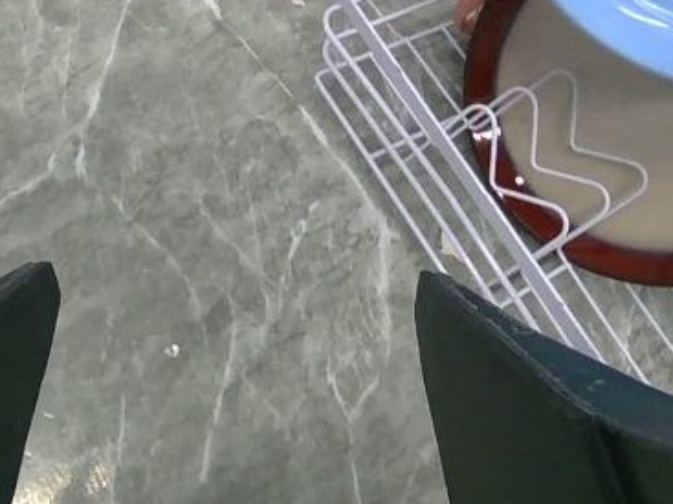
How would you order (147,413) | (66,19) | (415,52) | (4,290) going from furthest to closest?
1. (415,52)
2. (66,19)
3. (147,413)
4. (4,290)

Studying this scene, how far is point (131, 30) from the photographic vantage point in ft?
1.42

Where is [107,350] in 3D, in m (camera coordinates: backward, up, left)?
(-0.365, -0.051, 0.118)

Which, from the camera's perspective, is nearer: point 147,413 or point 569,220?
point 147,413

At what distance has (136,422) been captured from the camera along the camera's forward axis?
14.08 inches

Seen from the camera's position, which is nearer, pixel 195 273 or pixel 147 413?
pixel 147 413

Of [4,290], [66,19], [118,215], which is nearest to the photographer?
[4,290]

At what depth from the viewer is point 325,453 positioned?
381 mm

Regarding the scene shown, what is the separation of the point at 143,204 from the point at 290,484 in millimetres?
169

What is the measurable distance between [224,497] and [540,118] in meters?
0.28

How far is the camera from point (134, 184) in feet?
1.31

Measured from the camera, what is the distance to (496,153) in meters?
0.44

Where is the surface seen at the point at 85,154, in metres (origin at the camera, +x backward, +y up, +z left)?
(-0.396, 0.055, 0.143)

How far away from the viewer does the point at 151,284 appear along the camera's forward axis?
38.3 centimetres

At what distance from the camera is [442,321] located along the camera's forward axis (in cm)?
13.2

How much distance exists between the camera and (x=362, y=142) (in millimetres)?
454

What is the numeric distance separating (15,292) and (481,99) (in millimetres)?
368

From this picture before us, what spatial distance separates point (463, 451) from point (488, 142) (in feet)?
1.15

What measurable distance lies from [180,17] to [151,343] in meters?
0.21

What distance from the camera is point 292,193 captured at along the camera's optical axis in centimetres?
42.7

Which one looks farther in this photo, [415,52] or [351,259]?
[415,52]

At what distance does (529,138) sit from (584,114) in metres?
0.04

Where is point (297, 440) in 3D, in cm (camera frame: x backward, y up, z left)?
(-37.9, -9.7, 2.1)
